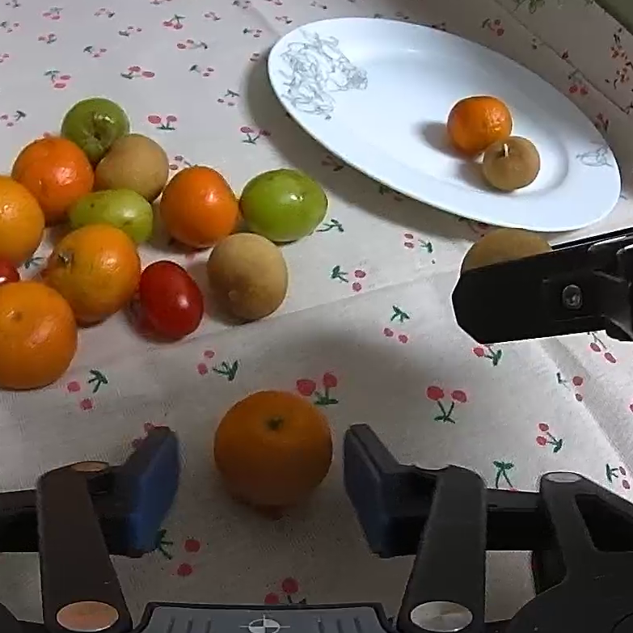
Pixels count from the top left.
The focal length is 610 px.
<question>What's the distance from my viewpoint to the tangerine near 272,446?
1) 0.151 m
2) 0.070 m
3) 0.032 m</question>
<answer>1</answer>
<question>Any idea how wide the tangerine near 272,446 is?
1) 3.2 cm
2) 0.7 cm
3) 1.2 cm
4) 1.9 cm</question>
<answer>1</answer>
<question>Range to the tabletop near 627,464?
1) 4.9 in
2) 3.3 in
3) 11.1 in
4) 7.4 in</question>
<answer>4</answer>
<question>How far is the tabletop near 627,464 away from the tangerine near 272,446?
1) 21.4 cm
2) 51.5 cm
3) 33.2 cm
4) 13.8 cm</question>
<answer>4</answer>
